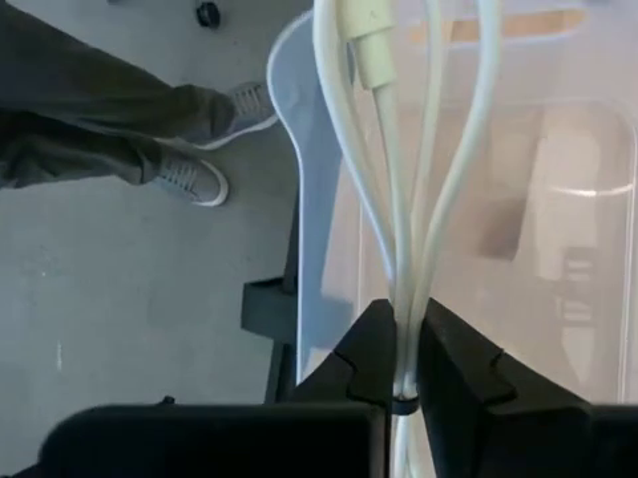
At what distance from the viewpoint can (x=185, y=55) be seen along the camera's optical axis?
121.8 centimetres

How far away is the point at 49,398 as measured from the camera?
150.3 cm

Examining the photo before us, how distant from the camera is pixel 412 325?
0.299ft

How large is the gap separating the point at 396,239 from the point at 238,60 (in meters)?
1.176

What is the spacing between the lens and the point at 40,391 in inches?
59.86

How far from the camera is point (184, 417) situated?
3.6cm

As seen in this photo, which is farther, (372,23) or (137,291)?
(137,291)

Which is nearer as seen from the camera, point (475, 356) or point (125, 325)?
point (475, 356)

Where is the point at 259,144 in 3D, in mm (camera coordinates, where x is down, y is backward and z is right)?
(-248, -1142, -151)

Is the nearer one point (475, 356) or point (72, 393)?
point (475, 356)

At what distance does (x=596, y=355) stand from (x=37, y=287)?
1694mm

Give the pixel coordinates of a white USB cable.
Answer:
(395,158)

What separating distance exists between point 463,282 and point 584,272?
0.051 m

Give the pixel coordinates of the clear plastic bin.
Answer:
[569,252]

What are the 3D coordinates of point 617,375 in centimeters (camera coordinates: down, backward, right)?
(5.8, -17.0, 12.7)

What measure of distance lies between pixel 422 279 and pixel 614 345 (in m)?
0.132

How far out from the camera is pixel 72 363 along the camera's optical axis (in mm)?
1453

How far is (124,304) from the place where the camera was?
1351 mm

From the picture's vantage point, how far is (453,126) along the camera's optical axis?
7.62 inches
